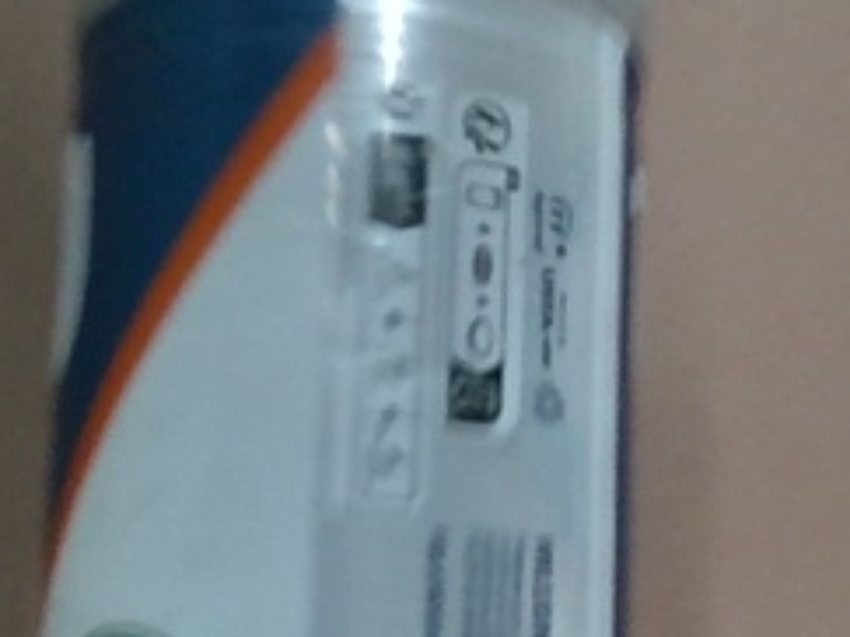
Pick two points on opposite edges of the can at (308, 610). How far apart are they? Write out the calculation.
Real span ≈ 6.0 cm
Edges: (47, 605), (624, 618)
Apparent span = √((624 - 47)² + (618 - 605)²) = 577 px
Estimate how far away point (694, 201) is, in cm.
24.0
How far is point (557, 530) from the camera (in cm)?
13.9
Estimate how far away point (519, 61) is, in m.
0.138
